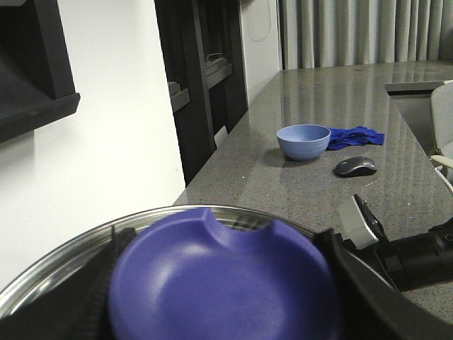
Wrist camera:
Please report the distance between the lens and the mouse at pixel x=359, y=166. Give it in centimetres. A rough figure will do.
Approximately 83 cm.

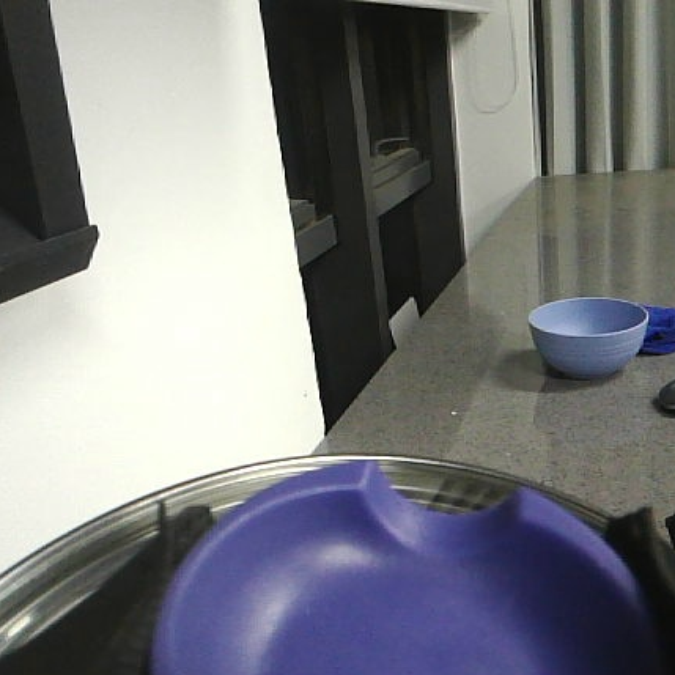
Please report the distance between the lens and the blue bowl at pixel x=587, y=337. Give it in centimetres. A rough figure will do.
Approximately 89 cm.

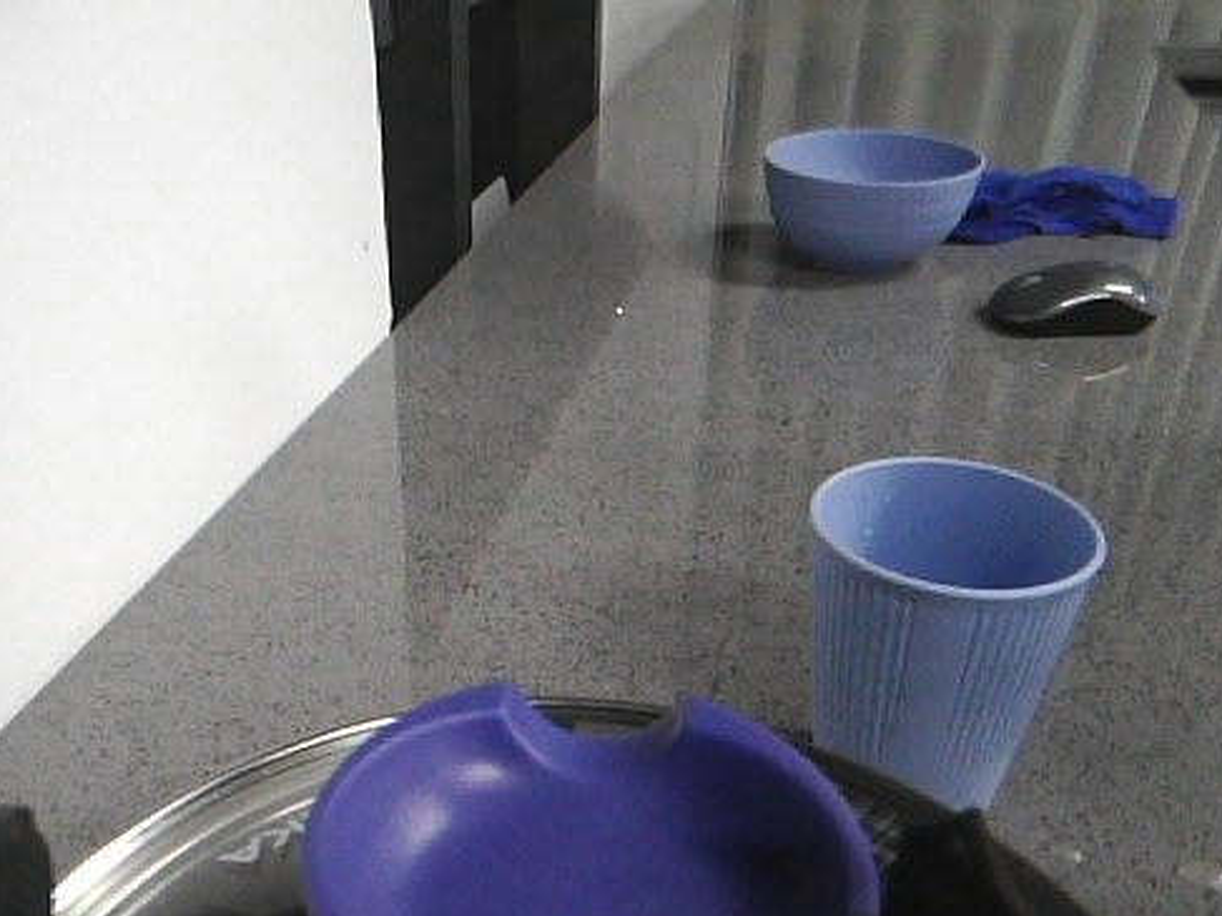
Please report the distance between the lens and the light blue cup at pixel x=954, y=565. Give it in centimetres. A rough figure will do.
Approximately 40 cm.

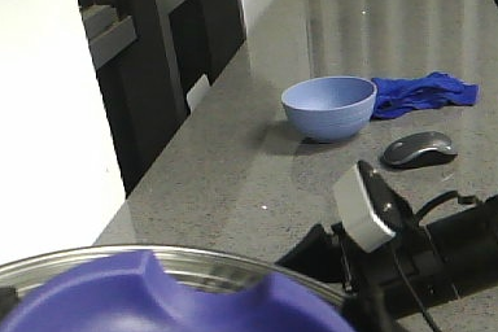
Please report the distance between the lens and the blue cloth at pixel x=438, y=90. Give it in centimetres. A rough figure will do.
Approximately 104 cm.

